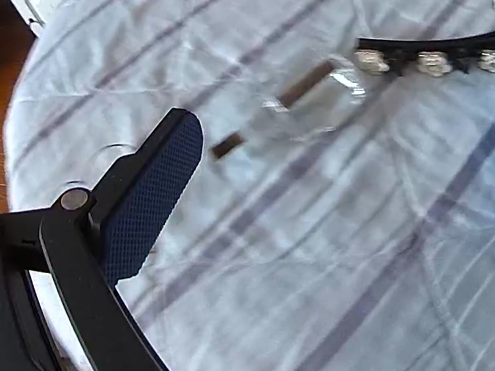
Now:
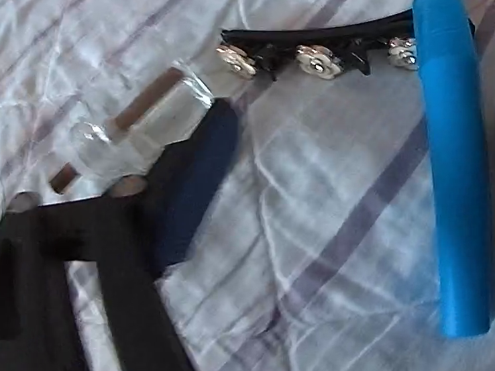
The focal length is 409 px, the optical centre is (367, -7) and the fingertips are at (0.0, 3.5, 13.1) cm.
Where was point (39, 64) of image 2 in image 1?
[167, 58]
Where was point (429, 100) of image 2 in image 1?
out of view
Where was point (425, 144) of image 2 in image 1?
out of view
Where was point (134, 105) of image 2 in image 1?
[296, 88]
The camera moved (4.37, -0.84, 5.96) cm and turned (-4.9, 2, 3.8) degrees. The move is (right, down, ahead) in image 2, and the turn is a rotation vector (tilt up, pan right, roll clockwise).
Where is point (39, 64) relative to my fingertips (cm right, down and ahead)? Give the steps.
In image 1: (167, 58)
Lens distortion: too large to triangulate
Depth ≈ 15.3 cm
Right of the camera ≈ -16.4 cm
Down from the camera ≈ 3.5 cm
From the fingertips = (right, down, depth) − fingertips = (-16.4, 3.5, 15.3) − (0.0, 3.5, 13.1) = (-16.4, 0.0, 2.2) cm
Is that point where the fingertips would close? no
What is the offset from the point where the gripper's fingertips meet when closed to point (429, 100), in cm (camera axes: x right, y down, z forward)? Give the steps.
In image 1: out of view, so can't triangulate
Depth ≈ 10.4 cm
Right of the camera = (x − centre x) × depth ÷ focal length = (429 − 367) × 10.4 ÷ 409 = 1.6 cm
Down from the camera = (y − centre y) × depth ÷ focal length = (100 − (-7)) × 10.4 ÷ 409 = 2.7 cm
From the fingertips = (right, down, depth) − fingertips = (1.6, 2.7, 10.4) − (0.0, 3.5, 13.1) = (1.6, -0.8, -2.7) cm
Is that point where the fingertips would close? maybe
